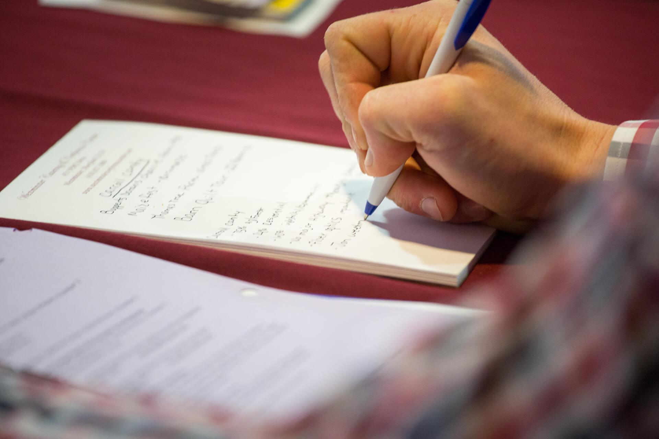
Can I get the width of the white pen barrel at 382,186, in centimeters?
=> 1.0
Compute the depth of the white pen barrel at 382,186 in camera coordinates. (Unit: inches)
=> 18.8
